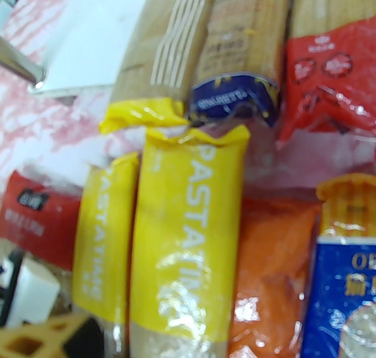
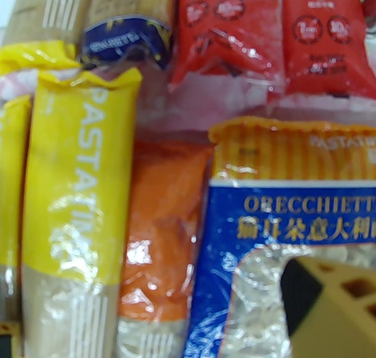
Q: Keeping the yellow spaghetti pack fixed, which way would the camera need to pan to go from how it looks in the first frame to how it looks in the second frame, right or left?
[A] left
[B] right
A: B
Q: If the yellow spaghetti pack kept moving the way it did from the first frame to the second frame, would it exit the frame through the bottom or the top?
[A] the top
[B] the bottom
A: A
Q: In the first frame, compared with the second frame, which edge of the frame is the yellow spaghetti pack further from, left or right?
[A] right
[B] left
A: B
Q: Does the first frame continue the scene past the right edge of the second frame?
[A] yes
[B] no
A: B
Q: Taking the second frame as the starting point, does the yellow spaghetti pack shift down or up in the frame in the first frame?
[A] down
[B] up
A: A
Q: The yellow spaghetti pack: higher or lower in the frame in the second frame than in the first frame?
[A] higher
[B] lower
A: A
